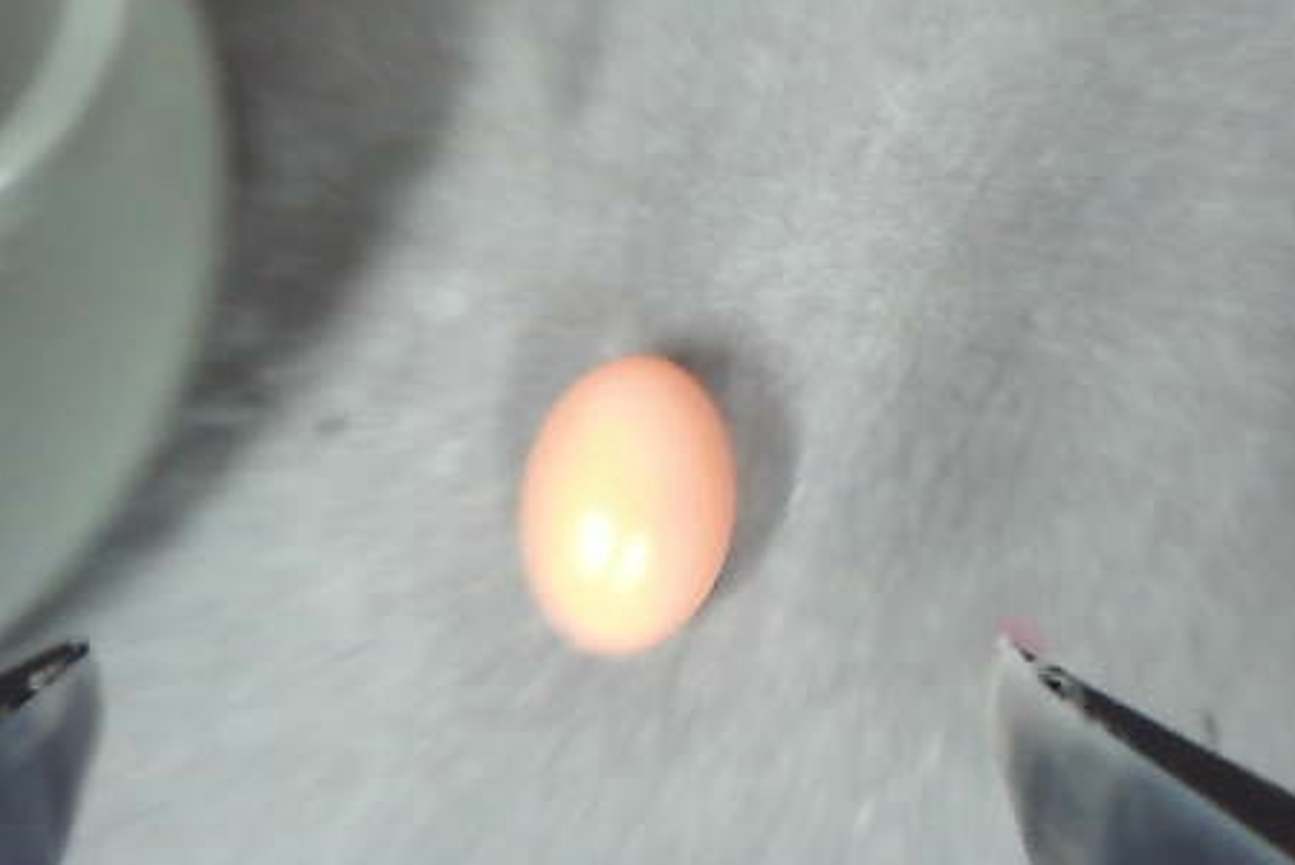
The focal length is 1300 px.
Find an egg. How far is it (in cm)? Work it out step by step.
Pixel: (631, 481)
Edges: (627, 357), (627, 652)
Apparent size = 652 - 357 = 295 px
Actual size ≈ 5.9 cm
Depth = focal length × actual size / apparent size = 1300 × 5.9 / 295 = 26.0 cm
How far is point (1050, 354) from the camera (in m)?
0.273
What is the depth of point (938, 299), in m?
0.281
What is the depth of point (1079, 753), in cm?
11.7
